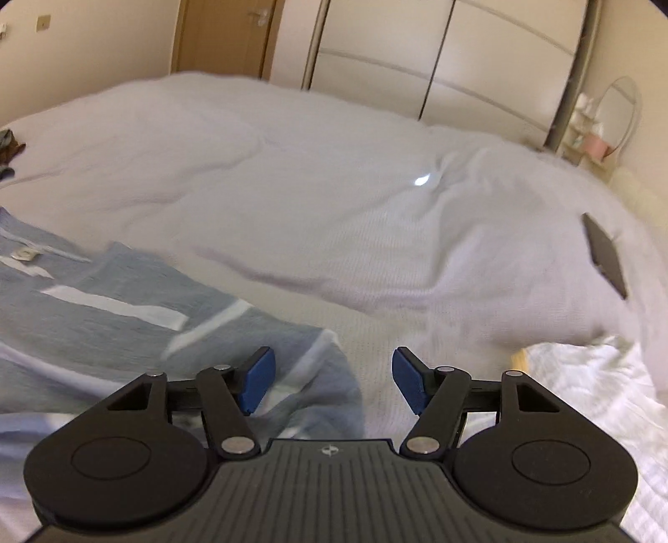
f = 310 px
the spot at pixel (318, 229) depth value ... 28.1 cm.
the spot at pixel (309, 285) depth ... 22.4 cm.
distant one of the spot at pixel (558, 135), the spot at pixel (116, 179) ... The spot at pixel (558, 135).
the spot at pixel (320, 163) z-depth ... 40.0 cm.
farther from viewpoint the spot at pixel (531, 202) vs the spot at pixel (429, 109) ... The spot at pixel (429, 109).
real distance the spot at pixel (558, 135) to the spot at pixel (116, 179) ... 208.1 cm.
